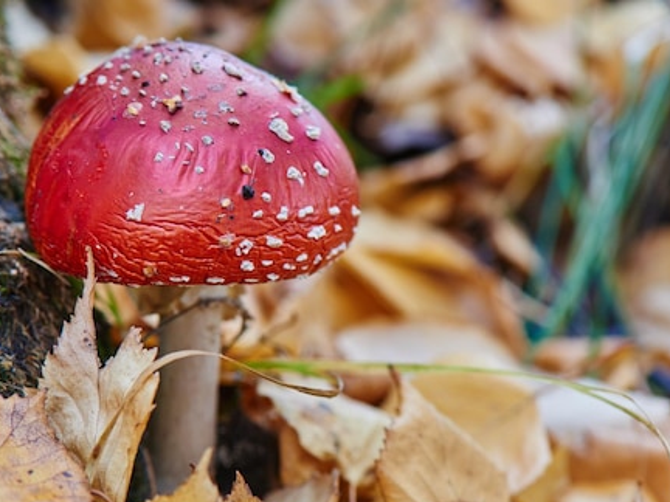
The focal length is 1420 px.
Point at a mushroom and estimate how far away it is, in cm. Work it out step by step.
Position in the image: (188, 202)
Opposite edges: (179, 41), (188, 474)
Size in pixels = sqrt((188 - 179)^2 + (474 - 41)^2) = 433 px
Real size: about 9.6 cm
Distance from the camera = focal length * real size / size in pixels = 1420 * 9.6 / 433 = 31.5 cm
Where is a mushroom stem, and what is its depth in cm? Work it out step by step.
Position in the image: (186, 391)
Opposite edges: (169, 491), (207, 287)
Size in pixels = sqrt((207 - 169)^2 + (491 - 287)^2) = 208 px
Real size: about 5.4 cm
Distance from the camera = focal length * real size / size in pixels = 1420 * 5.4 / 208 = 36.9 cm
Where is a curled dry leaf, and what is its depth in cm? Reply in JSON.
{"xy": [100, 397], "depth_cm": 29.6}
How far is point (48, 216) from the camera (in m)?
0.31
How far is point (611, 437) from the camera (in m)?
0.46
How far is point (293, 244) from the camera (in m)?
0.32
